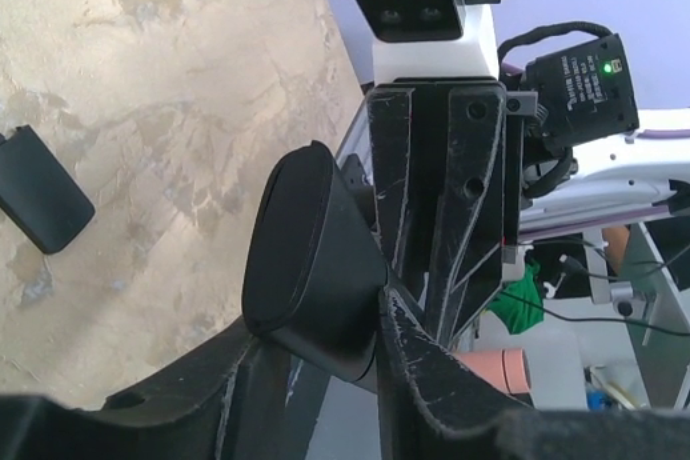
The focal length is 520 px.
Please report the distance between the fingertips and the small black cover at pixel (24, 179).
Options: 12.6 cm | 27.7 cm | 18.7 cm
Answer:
18.7 cm
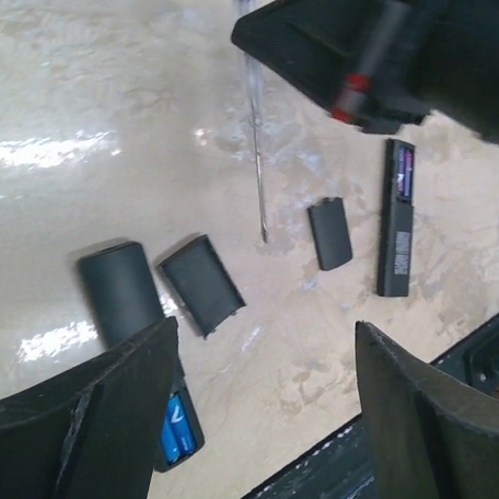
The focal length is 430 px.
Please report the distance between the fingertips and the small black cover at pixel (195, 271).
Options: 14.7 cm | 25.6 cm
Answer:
14.7 cm
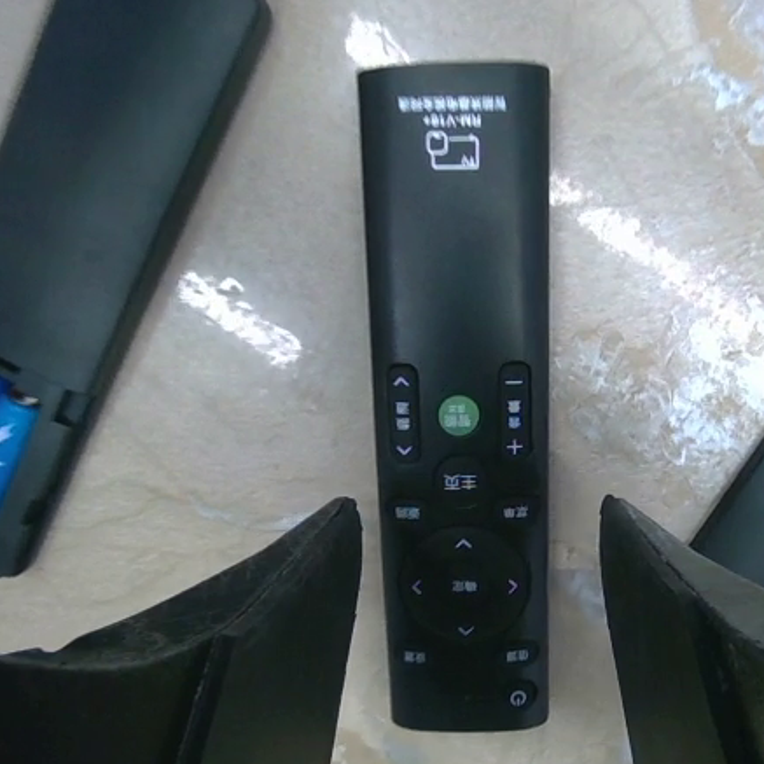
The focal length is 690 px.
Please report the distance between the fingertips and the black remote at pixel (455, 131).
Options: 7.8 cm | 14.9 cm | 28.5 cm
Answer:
7.8 cm
